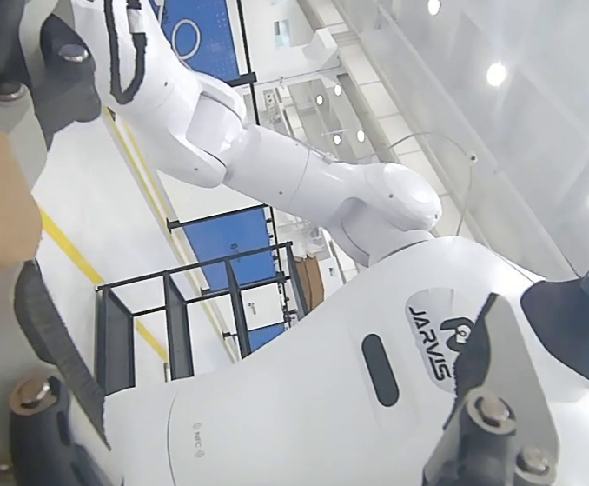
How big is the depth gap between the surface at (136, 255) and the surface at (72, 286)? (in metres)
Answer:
1.08 m
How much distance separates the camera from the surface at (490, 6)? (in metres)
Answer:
4.21 m
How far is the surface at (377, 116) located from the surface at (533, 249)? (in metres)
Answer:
2.72 m
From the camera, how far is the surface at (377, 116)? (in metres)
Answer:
5.91 m
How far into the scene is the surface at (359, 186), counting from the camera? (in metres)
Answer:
0.55 m
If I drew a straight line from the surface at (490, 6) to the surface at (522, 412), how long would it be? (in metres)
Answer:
5.08 m
